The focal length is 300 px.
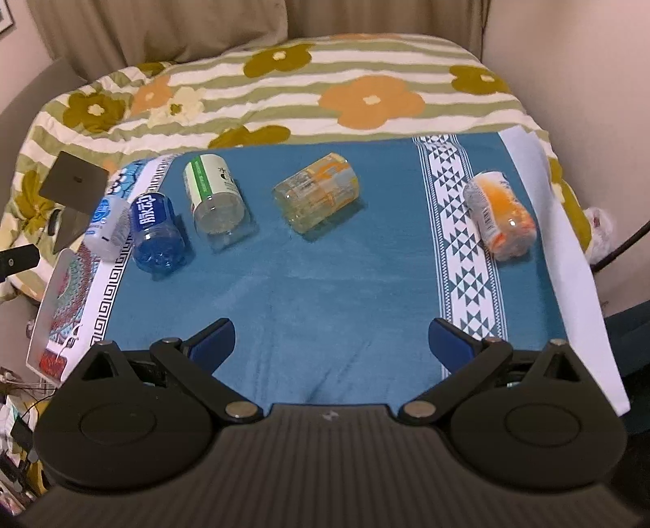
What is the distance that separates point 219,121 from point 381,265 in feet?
2.50

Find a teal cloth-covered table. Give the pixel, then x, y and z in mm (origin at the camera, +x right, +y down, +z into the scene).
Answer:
(325,284), at (-4, 35, 305)

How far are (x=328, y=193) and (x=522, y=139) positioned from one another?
316 millimetres

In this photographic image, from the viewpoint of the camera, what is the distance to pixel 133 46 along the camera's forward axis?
3.432ft

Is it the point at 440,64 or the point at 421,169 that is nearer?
the point at 421,169

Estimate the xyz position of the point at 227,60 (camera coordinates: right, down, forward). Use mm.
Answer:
(-408, -760, 1000)

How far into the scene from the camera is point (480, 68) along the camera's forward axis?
844 mm

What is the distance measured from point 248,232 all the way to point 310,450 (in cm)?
32.2

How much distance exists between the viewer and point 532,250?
292 mm

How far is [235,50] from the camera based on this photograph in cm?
110.4

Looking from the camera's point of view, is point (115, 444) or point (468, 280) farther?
point (468, 280)

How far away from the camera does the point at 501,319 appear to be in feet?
0.86

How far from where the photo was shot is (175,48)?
1.19m

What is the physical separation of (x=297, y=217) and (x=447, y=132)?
1.775ft

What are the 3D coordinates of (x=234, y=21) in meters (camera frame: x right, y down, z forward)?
(-0.426, -1.023, 1.027)

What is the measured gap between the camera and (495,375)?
6.9cm

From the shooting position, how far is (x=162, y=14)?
96.5cm
